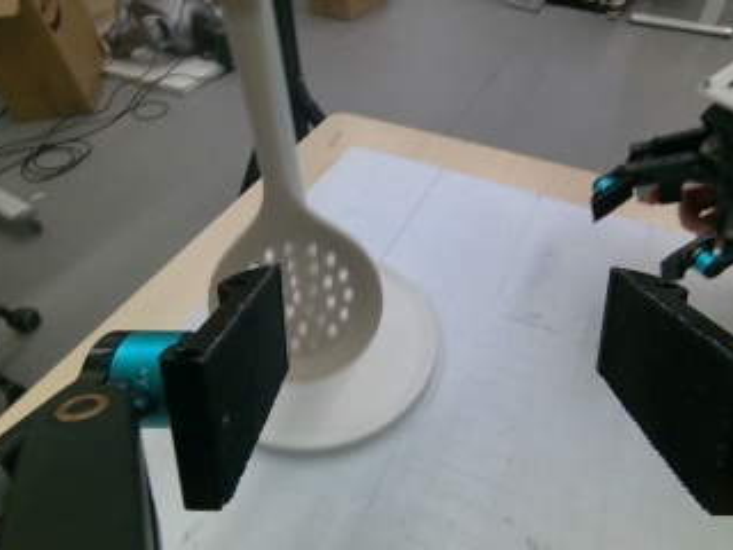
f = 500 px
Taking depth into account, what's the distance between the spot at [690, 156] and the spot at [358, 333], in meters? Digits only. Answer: 0.29
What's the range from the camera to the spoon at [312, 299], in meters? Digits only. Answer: 0.30
